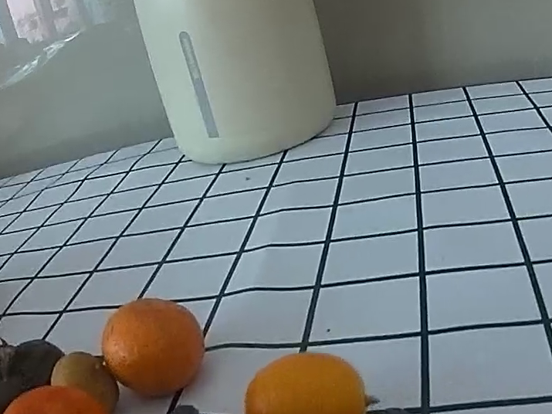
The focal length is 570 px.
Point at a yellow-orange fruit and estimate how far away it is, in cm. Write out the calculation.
Pixel: (306, 405)
Edges: (244, 407), (367, 407)
Apparent size = 367 − 244 = 123 px
Physical size ≈ 3.4 cm
Depth = focal length × physical size ÷ apparent size = 570 × 3.4 ÷ 123 = 15.8 cm
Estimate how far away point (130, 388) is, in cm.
22.6
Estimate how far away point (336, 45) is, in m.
0.484
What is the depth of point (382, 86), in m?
0.497
